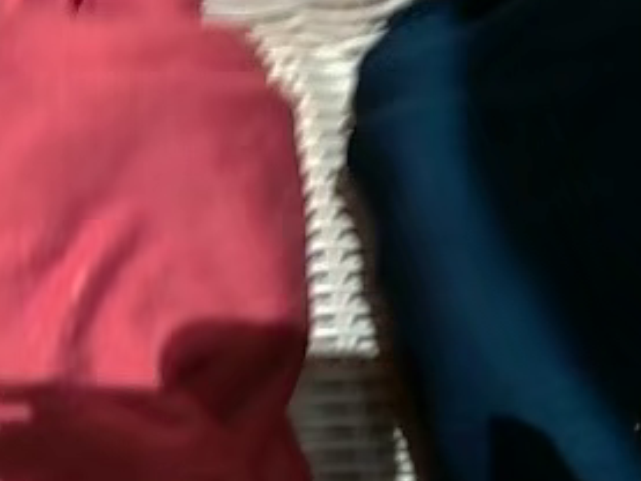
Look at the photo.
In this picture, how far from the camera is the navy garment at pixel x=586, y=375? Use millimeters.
Looking through the camera, the navy garment at pixel x=586, y=375 is about 173 mm away.

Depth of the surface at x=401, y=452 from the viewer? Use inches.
From where the picture was taken, the surface at x=401, y=452 is about 8.2 in away.

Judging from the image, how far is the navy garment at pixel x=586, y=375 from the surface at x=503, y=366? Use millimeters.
distance from the navy garment at pixel x=586, y=375 to the surface at x=503, y=366 is roughly 14 mm

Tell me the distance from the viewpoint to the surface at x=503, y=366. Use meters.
The camera is separated from the surface at x=503, y=366 by 0.176 m.

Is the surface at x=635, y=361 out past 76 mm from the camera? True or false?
True.

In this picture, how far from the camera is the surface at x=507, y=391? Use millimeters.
The surface at x=507, y=391 has a depth from the camera of 176 mm.

